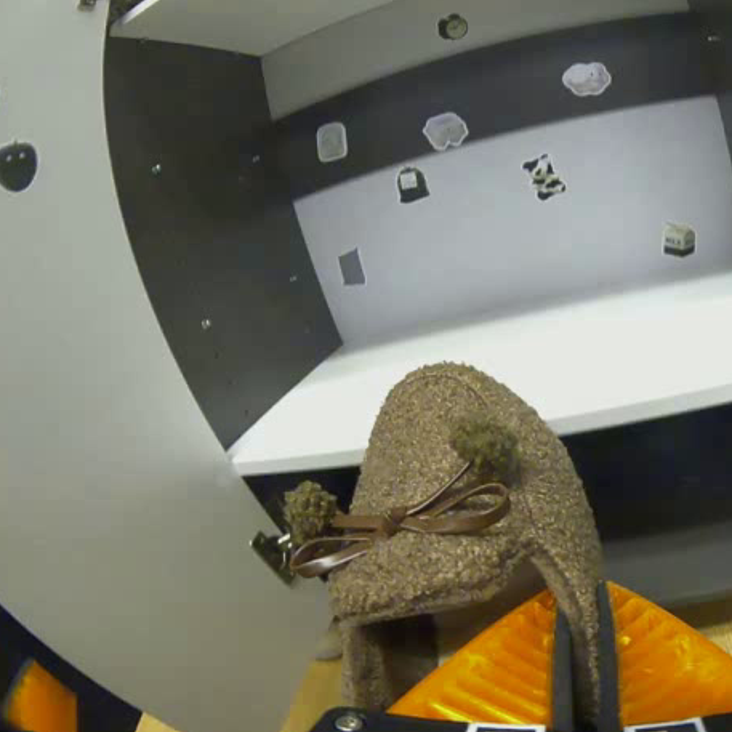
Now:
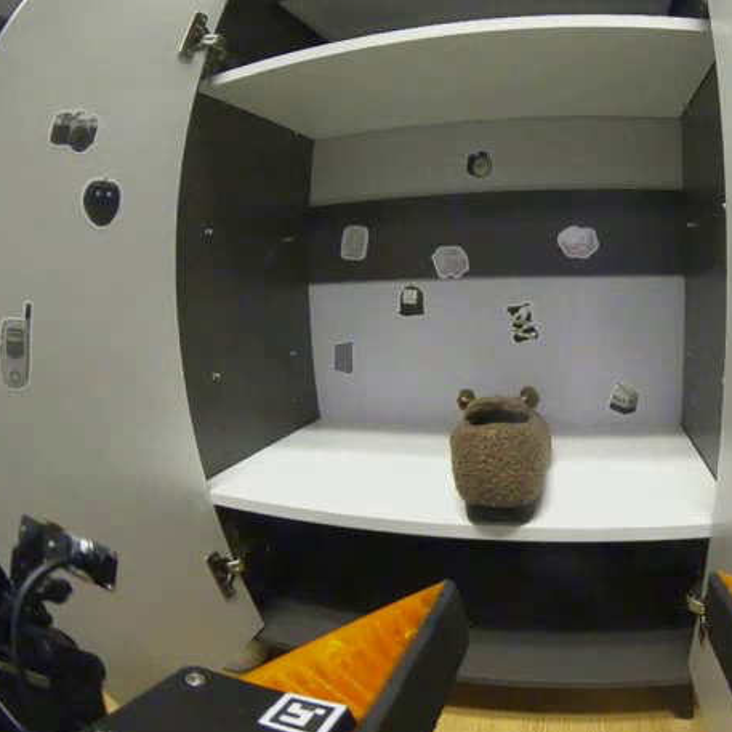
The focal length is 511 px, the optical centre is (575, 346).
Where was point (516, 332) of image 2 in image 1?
[539, 189]
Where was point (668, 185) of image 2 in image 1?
[673, 8]
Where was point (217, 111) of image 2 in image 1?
[136, 49]
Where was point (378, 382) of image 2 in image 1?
[397, 283]
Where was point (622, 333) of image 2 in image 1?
[659, 168]
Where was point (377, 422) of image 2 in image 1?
[407, 328]
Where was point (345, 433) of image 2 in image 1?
[374, 350]
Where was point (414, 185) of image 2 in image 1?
[380, 64]
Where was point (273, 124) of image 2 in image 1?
[207, 49]
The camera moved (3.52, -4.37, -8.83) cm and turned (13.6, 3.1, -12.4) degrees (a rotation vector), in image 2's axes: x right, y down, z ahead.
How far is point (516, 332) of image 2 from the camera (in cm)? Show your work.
Same point in image 1: (539, 189)
Lens distortion: too large to triangulate
Estimated depth ~ 65.5 cm
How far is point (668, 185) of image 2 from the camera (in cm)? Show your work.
Same point in image 1: (673, 8)
Lens distortion: too large to triangulate
Estimated depth ~ 62.2 cm
